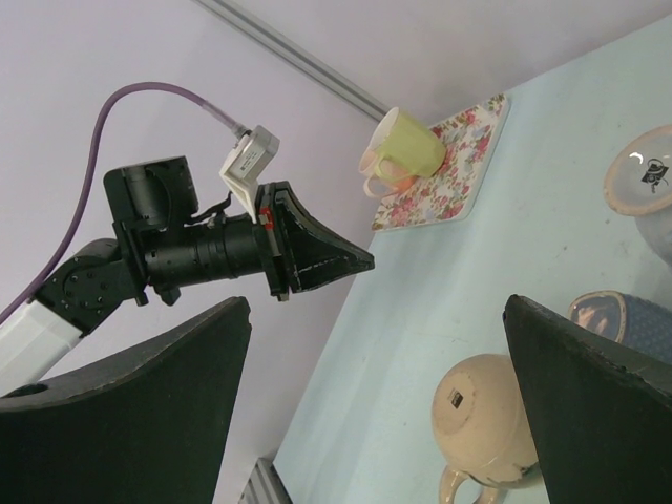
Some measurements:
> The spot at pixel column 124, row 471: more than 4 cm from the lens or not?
Yes.
